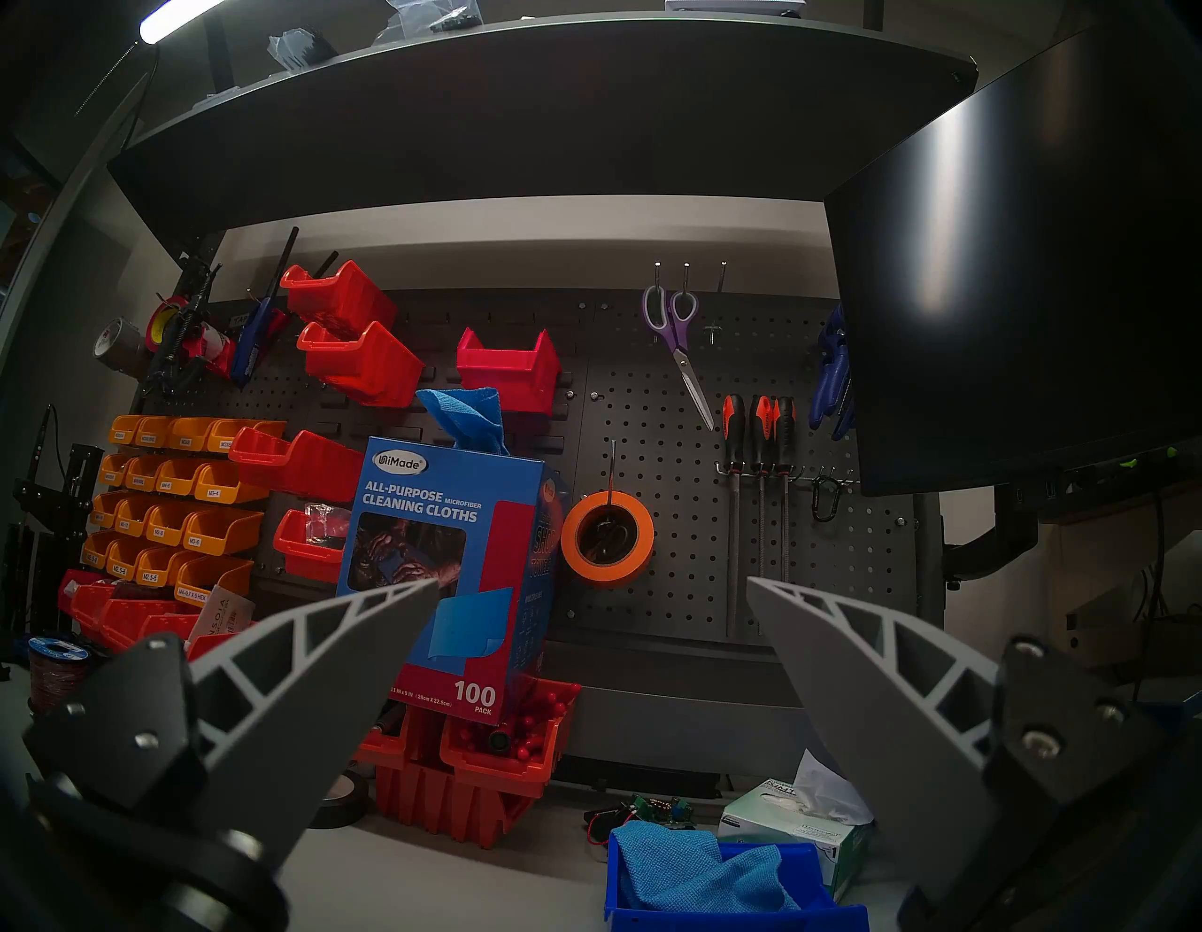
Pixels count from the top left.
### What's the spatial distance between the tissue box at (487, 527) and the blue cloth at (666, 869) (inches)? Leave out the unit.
12.2

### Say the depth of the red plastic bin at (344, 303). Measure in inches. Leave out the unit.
24.0

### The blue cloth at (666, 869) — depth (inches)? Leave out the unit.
11.8

